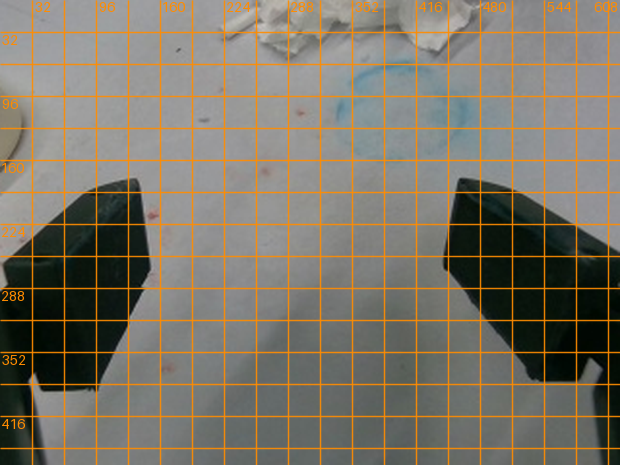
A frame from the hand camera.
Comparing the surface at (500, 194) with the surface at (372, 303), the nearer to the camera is the surface at (500, 194).
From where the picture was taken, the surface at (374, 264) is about 5.1 inches away.
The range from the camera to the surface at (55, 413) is 4.9 inches.
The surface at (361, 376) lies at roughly 4.5 inches from the camera.
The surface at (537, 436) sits 4.0 inches from the camera.
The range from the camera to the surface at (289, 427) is 4.4 inches.
